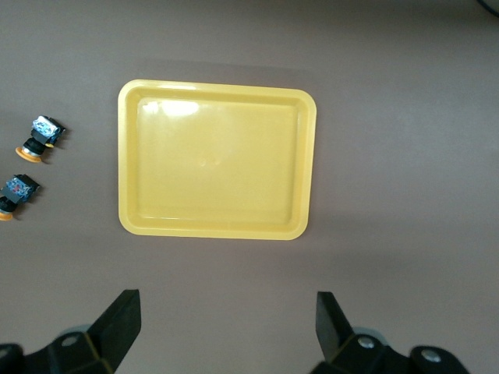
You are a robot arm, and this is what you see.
I'm about to grab the yellow tray. How wide is it?
(A) 13.0 inches
(B) 6.2 inches
=> (A)
distance from camera to the yellow tray?
(A) 32.5 inches
(B) 21.4 inches
(C) 49.2 inches
=> (B)
